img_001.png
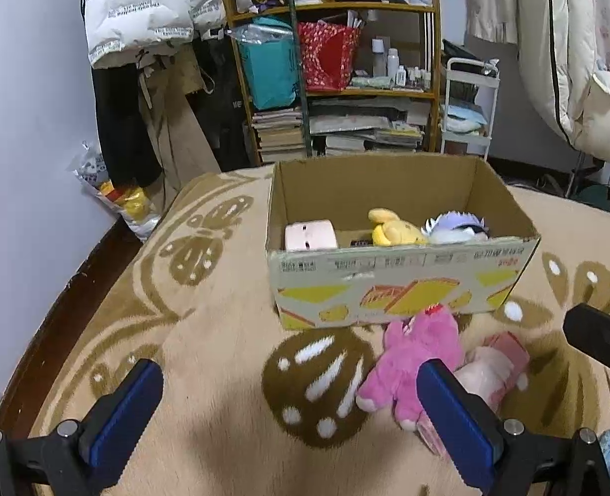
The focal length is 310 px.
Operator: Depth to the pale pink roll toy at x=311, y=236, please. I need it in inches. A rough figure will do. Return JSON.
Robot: {"answer_in": 12}
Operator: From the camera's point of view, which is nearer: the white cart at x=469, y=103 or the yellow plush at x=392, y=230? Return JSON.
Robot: {"answer": "yellow plush"}
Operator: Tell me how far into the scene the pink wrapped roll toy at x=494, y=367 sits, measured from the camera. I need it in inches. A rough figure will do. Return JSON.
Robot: {"answer_in": 9}
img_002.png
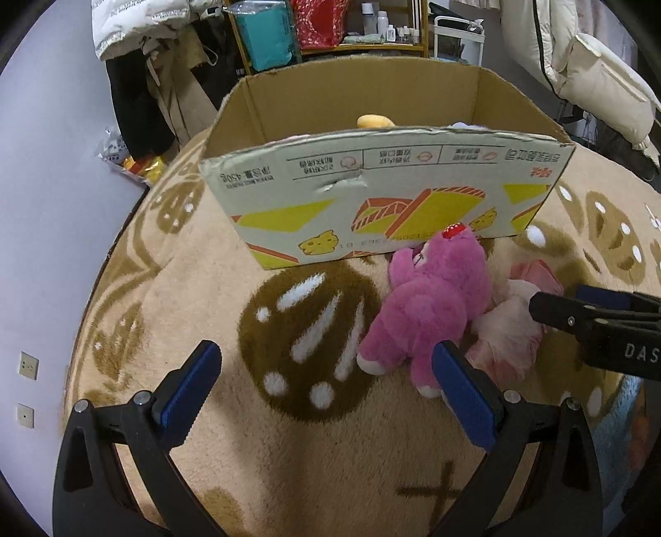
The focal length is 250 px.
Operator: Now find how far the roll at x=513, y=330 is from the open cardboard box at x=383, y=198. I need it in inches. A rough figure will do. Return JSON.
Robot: {"answer_in": 5}
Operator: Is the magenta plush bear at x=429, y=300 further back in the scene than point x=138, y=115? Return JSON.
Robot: {"answer": false}
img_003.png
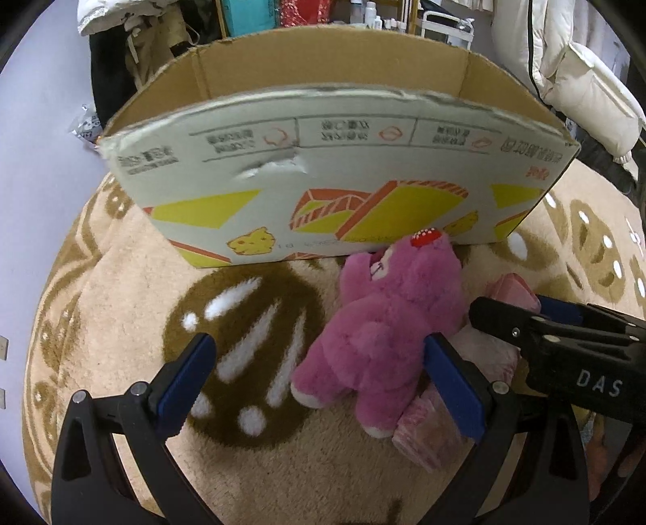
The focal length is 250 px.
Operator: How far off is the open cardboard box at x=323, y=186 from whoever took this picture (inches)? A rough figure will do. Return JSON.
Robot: {"answer_in": 4}
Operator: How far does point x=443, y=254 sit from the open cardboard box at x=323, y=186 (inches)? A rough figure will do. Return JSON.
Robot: {"answer_in": 3}
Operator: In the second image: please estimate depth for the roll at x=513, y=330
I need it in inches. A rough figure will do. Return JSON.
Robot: {"answer_in": 5}
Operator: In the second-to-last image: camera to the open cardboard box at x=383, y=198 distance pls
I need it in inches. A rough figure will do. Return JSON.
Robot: {"answer_in": 5}
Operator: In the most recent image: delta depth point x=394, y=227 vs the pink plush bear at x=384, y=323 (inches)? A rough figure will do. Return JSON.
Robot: {"answer_in": 1}
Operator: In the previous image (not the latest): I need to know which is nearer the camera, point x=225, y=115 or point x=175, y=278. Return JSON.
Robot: {"answer": "point x=225, y=115"}
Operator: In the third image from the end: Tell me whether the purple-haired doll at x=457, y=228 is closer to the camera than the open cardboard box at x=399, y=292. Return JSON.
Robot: {"answer": false}
